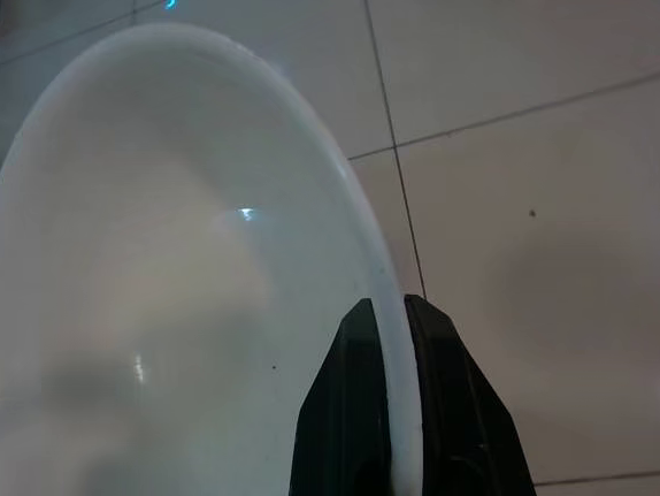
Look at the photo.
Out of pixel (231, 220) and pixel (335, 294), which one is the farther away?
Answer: Pixel (231, 220)
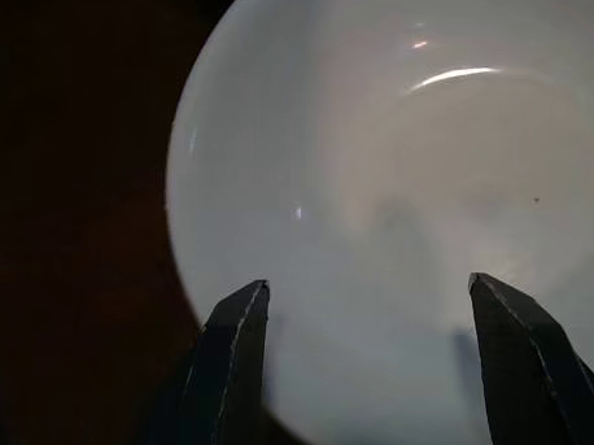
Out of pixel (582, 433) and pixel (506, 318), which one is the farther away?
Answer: Pixel (506, 318)
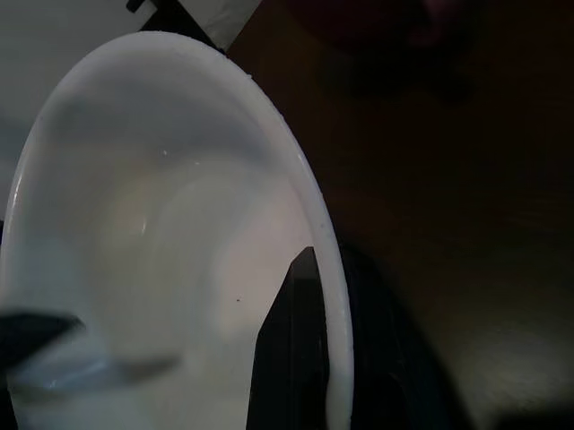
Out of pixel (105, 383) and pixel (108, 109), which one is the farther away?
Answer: Pixel (105, 383)
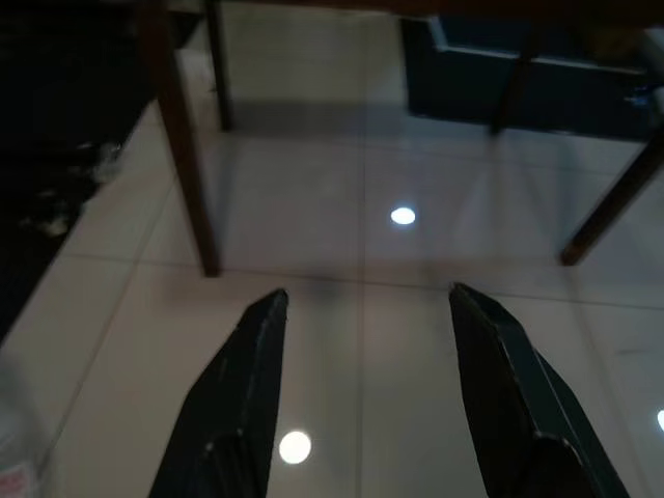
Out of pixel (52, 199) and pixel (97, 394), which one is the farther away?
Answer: Pixel (52, 199)
